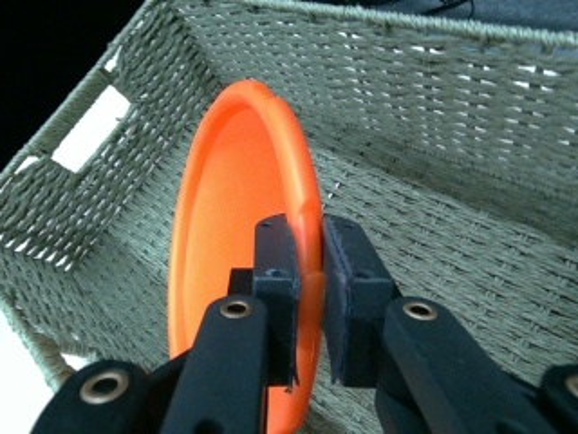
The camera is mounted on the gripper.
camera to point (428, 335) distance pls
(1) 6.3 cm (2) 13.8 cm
1
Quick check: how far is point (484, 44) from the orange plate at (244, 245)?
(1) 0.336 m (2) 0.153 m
2
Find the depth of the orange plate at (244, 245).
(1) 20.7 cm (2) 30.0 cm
1
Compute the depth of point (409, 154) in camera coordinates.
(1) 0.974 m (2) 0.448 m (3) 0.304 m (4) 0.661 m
3
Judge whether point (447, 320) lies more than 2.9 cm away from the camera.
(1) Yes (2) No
1
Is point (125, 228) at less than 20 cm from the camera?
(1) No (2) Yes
1
